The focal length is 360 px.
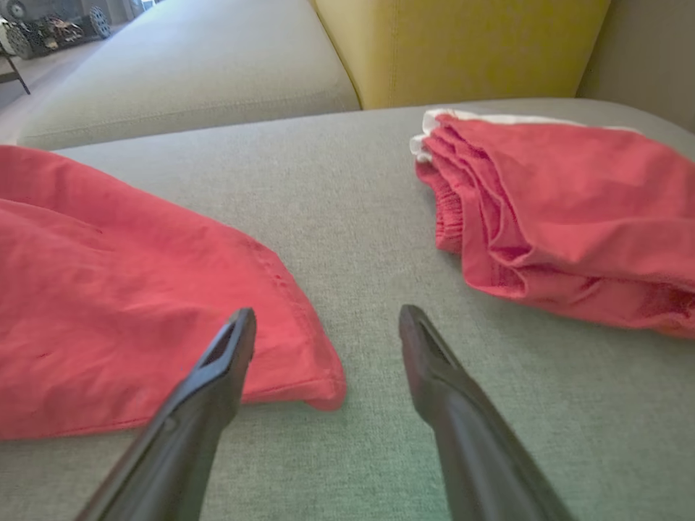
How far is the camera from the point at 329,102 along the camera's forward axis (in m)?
0.576

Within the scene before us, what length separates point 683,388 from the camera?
0.512 feet

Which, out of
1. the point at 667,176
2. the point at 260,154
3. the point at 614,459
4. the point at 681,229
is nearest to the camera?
the point at 614,459

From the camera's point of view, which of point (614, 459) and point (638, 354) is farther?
point (638, 354)

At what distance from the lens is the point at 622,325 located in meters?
0.163

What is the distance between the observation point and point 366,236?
0.223m

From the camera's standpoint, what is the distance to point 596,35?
51.0 centimetres

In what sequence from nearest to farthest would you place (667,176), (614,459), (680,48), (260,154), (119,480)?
(119,480)
(614,459)
(667,176)
(260,154)
(680,48)

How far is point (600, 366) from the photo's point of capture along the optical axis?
16.4cm

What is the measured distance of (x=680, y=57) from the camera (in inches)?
16.74

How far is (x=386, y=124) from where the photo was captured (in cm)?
35.0

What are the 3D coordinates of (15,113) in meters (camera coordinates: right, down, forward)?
(-1.570, -0.702, 1.584)

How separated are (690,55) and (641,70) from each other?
0.059 meters

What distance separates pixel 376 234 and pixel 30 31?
355.9cm

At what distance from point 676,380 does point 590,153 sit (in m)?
0.129

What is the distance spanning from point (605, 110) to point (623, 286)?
1.125 feet

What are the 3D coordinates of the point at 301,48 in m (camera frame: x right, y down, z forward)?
(-0.085, -0.386, 0.671)

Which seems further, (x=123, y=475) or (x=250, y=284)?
(x=250, y=284)

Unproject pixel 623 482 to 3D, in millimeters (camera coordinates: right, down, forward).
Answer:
(105, 84, 132)

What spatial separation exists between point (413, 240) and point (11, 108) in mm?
2340

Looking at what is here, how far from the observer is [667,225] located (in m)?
0.163

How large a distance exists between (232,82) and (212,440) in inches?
23.60

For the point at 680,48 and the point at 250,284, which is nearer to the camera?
the point at 250,284
